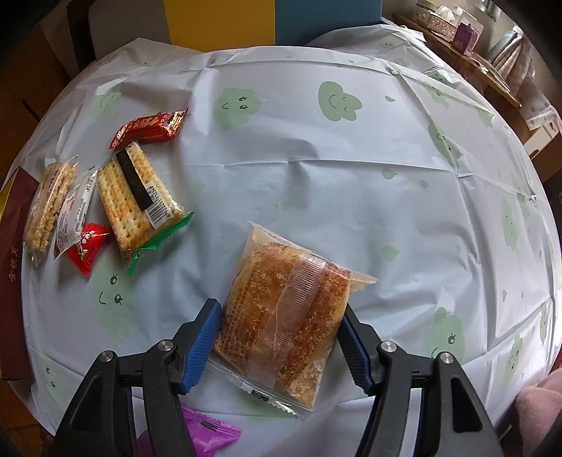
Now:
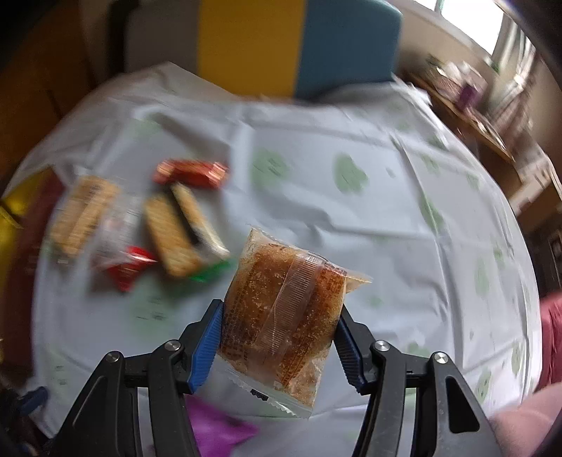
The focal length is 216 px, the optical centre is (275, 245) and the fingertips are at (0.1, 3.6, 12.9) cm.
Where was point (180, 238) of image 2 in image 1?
[129, 202]
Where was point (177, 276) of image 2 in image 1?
[129, 247]
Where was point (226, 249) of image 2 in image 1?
[183, 205]
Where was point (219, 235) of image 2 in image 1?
[174, 189]
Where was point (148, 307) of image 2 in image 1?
[108, 289]
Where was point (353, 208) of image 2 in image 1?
[346, 137]
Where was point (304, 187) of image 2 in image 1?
[281, 119]
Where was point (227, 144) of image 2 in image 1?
[188, 91]
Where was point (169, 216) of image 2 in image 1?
[118, 180]
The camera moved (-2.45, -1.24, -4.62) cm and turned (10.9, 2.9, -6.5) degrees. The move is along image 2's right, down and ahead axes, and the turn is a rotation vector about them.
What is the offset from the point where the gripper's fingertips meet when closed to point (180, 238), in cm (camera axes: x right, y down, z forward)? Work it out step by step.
In image 1: (129, 202)
Lens distortion: too large to triangulate
Depth: about 16.7 cm
Right of the camera: about -7.9 cm
Down from the camera: about -0.5 cm
From the fingertips = (right, down, depth) - fingertips = (-7.9, -0.5, 16.7) - (0.1, 3.6, 12.9) = (-8.0, -4.1, 3.8) cm
Would closing now pinch that exact spot? no
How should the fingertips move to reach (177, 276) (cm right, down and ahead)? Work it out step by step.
In image 1: (129, 247)
Lens distortion: too large to triangulate
Depth: about 15.6 cm
Right of the camera: about -7.7 cm
Down from the camera: about 2.5 cm
From the fingertips = (right, down, depth) - fingertips = (-7.7, 2.5, 15.6) - (0.1, 3.6, 12.9) = (-7.8, -1.1, 2.7) cm
Would closing now pinch that exact spot? no
